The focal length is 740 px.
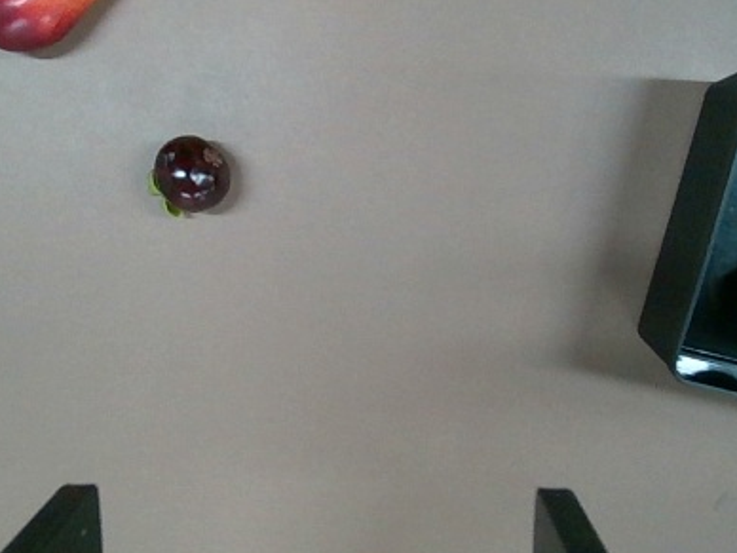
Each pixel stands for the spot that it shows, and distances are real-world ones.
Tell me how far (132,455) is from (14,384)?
12.0 centimetres

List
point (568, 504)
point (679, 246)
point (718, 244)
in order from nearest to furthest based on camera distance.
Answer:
1. point (568, 504)
2. point (679, 246)
3. point (718, 244)

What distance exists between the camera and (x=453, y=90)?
23.62 inches

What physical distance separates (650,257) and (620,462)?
0.596 ft

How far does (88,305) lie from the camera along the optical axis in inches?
24.93

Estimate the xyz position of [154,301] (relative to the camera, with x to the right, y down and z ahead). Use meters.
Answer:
(-0.183, 0.021, 0.632)

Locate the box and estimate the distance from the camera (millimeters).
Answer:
(699, 221), 543 millimeters

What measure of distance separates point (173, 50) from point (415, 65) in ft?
0.653

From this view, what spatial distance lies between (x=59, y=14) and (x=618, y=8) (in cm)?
44.1

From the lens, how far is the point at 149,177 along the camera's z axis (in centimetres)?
61.5

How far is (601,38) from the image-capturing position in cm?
59.3

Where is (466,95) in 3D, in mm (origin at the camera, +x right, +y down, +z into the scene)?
(80, -149, 601)

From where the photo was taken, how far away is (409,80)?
23.59 inches

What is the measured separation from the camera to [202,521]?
0.664 metres

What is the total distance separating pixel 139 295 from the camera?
0.631 meters

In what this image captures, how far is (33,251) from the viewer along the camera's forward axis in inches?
24.66

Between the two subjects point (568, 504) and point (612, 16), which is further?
point (612, 16)

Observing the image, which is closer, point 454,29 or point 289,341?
point 454,29
